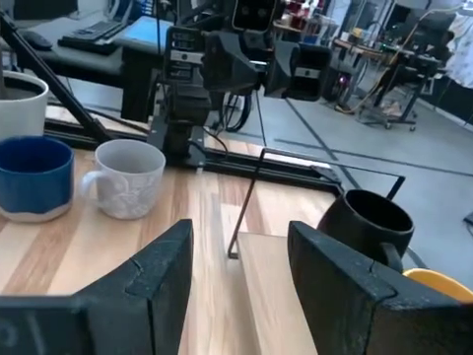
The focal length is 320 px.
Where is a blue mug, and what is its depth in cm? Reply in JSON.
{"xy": [27, 174], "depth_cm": 41.9}
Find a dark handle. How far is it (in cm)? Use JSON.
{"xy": [390, 257], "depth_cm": 34.7}
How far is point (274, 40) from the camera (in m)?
0.360
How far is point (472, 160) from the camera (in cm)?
430.3
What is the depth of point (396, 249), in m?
0.361
